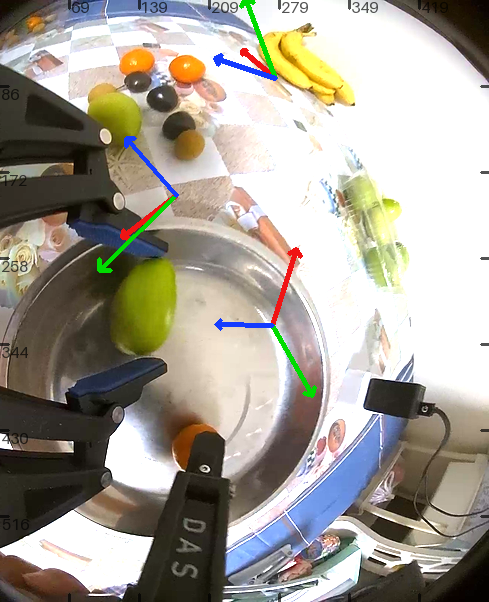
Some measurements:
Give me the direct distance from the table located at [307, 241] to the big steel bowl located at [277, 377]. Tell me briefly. Somewhere around 13.4 cm.
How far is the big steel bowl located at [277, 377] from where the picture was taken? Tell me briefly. Roughly 18.6 cm from the viewpoint.
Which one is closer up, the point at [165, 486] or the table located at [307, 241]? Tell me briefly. The point at [165, 486], it seems.
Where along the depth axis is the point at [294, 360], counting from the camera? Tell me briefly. Roughly 18.4 cm.
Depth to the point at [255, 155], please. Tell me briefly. The camera is 19.3 cm from the point at [255, 155].
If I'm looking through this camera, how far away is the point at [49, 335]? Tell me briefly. The camera is 10.7 cm from the point at [49, 335].
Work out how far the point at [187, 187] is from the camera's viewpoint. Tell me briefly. It's 16.2 cm away.
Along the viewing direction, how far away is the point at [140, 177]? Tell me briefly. I'd estimate 14.6 cm.
